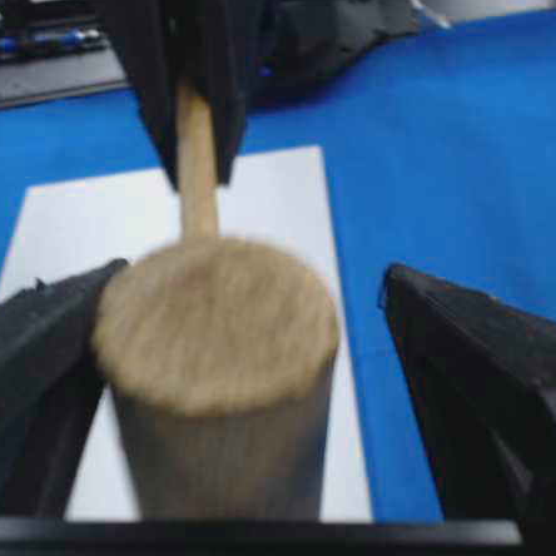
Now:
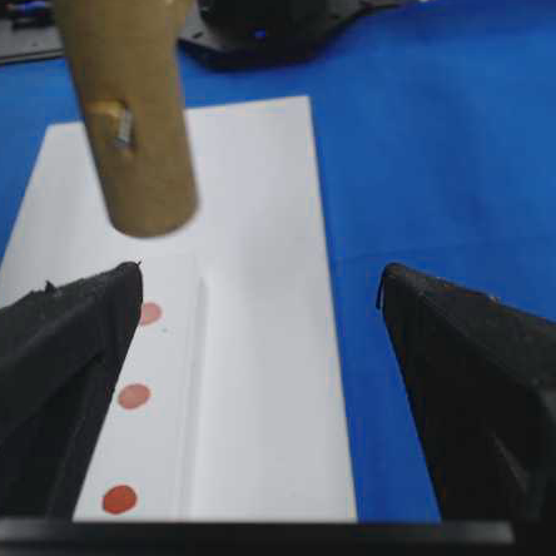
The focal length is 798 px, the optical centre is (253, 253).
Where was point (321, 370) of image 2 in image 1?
[348, 504]
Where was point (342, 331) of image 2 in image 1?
[371, 448]
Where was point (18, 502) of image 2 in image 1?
on the gripper
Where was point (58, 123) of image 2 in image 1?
[39, 184]
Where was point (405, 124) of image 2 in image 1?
[431, 176]
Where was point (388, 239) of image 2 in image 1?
hidden
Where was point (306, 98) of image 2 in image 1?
[316, 146]
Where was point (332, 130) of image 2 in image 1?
[348, 185]
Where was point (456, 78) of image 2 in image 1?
[486, 117]
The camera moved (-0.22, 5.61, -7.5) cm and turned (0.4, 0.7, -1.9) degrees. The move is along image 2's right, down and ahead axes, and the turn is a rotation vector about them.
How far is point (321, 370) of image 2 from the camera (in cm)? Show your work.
Same point in image 1: (348, 504)
Lens distortion: small
With the camera's turn undone = (348, 504) rotated by (-0.4, -0.7, 1.9) degrees = (330, 513)
Shift in y = 513 - 370 = 143 px
Pixels from centre = 513 - 253 = 260 px
Depth = (focal length * move down - pixels from centre * move ahead) / shift = (798 * 5.61 - 260 * (-7.5)) / 143 = (4476.78 - (-1950)) / 143 = 6426.78 / 143 = 44.9 cm
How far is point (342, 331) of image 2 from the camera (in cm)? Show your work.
Same point in image 1: (371, 448)
Lens distortion: small
With the camera's turn undone = (371, 448) rotated by (-0.4, -0.7, 1.9) degrees = (355, 457)
Shift in y = 457 - 331 = 126 px
Pixels from centre = 457 - 253 = 204 px
Depth = (focal length * move down - pixels from centre * move ahead) / shift = (798 * 5.61 - 204 * (-7.5)) / 126 = (4476.78 - (-1530)) / 126 = 6006.78 / 126 = 47.7 cm
